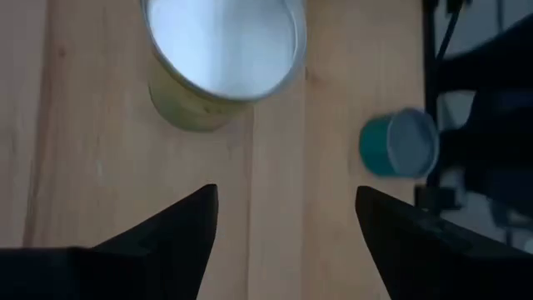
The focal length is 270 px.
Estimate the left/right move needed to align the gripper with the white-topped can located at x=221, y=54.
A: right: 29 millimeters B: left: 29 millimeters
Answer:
B
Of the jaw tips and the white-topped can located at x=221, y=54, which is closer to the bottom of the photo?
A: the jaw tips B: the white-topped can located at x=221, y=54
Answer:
A
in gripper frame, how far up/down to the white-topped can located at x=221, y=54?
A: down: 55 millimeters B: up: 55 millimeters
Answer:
B
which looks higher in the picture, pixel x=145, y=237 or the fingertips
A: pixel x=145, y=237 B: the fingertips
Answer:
B
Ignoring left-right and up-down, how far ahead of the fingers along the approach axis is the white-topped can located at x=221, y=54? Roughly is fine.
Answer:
19 millimeters
